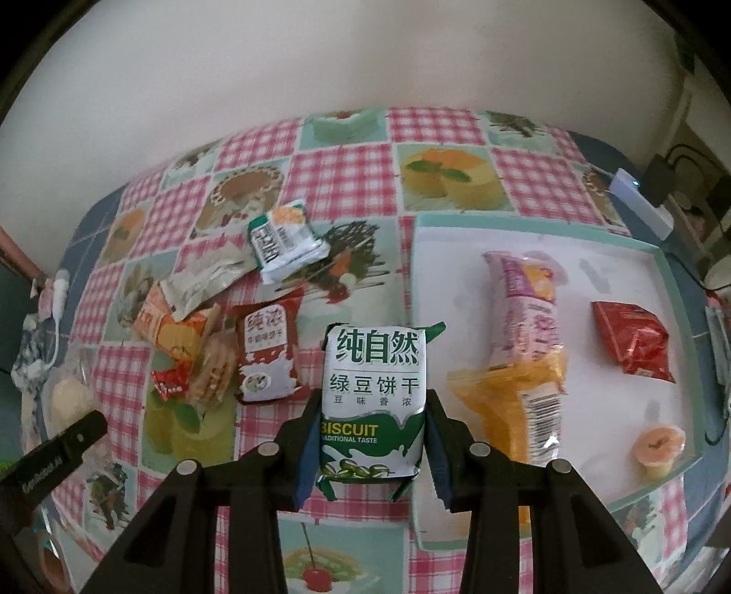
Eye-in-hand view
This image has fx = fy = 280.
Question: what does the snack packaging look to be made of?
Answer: It looks like thin plastic film.

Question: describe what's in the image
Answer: A black gripper holds a green and white biscuit pack over a table with a red and white checked, food-print tablecloth, with assorted wrapped snacks on the left and a white tray holding more snacks on the right.

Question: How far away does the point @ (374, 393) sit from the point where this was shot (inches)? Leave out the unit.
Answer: 4

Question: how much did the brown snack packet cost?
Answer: Can't tell from the photo.

